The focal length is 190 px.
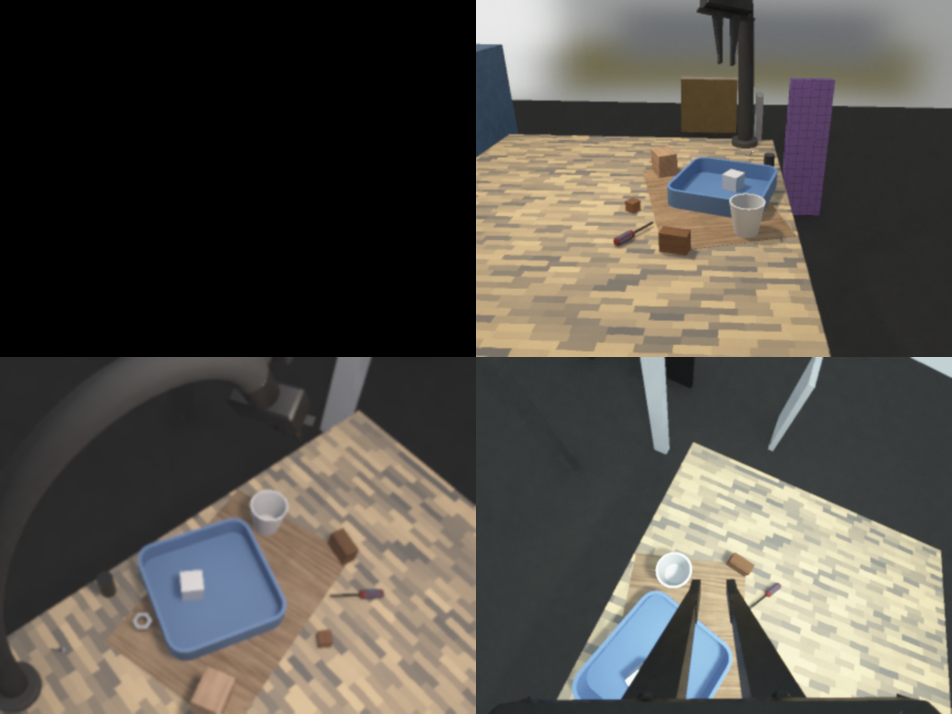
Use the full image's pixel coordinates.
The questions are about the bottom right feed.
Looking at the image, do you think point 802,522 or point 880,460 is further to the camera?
point 880,460

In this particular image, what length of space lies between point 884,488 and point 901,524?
1.314ft

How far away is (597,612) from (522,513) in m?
0.857

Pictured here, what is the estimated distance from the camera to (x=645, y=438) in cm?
167.0

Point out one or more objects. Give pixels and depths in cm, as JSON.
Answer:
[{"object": "screwdriver", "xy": [768, 593], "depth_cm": 51.0}, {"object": "block", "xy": [740, 564], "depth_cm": 49.3}, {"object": "tray", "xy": [639, 645], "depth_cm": 43.8}, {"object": "cup", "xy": [673, 570], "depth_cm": 49.9}]

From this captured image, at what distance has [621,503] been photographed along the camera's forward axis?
146.4cm

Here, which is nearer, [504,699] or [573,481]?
[504,699]

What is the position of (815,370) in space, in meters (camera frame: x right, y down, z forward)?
(0.710, -1.152, 1.357)

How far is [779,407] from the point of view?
2085mm

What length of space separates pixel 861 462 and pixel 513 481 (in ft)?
10.133

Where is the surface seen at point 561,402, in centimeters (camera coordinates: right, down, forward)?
(-128.2, -111.9, 163.1)

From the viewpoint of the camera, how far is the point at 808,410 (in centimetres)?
215.5

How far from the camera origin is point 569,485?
143.4 centimetres

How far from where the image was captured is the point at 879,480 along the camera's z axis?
2029 millimetres

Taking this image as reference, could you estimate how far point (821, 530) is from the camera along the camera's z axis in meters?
0.622

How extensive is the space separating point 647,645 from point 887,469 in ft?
9.149

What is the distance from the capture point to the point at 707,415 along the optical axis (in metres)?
1.875

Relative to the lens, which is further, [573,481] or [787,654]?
[573,481]
